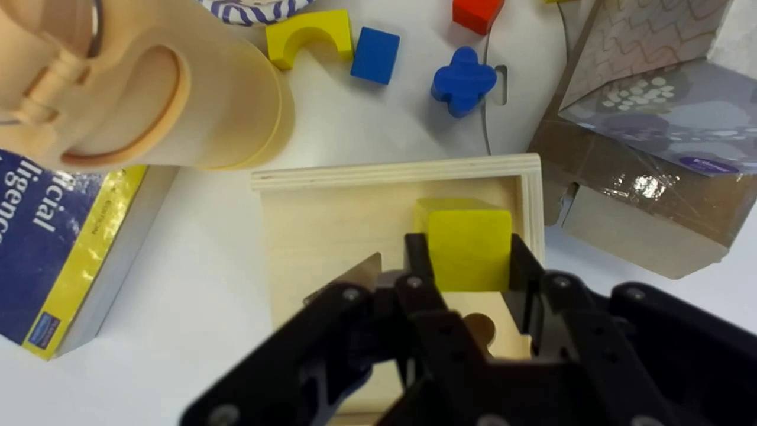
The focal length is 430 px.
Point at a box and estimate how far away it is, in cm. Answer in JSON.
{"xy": [319, 225], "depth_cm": 21.2}
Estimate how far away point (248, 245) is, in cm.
34.8
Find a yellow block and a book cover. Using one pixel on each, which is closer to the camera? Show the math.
Yellow block: pixel (469, 251), depth ≈ 15.3 cm
Book cover: pixel (51, 249), depth ≈ 30.6 cm
Depths: 15.3 < 30.6
Answer: yellow block
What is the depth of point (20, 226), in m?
0.31
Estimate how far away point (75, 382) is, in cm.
36.2
